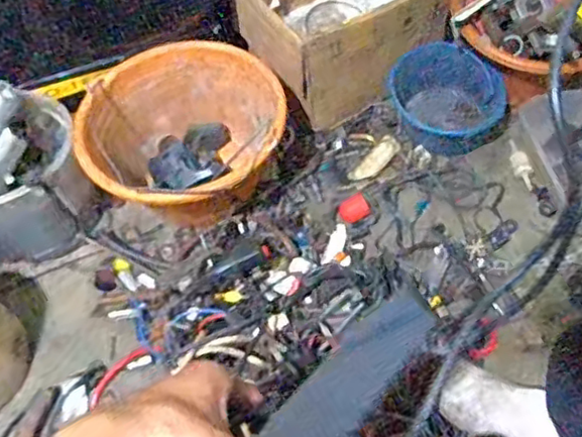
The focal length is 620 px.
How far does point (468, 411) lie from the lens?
2.318 feet

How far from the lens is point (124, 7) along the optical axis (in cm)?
86.5

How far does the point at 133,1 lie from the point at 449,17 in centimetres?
44.5

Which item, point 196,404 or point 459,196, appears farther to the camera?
point 459,196

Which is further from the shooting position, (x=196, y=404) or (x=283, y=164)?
(x=283, y=164)

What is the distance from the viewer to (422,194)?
912mm

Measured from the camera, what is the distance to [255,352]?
741mm

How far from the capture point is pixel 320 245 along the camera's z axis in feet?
2.913

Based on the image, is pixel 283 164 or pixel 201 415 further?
pixel 283 164

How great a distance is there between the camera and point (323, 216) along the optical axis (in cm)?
92.0

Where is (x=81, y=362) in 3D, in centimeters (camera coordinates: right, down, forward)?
(-23.7, 16.3, 84.5)

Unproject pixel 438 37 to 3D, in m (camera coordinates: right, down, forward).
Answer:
(0.227, -0.276, 0.898)

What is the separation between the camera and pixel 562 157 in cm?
88.9

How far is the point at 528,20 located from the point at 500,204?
0.954ft

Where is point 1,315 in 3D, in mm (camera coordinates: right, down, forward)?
(-312, 99, 803)

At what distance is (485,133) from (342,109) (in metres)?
0.235

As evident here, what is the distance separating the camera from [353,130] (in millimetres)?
981

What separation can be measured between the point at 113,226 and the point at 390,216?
0.388m

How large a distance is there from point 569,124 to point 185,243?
1.958ft

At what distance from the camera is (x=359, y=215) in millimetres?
899

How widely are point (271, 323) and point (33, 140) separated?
379mm
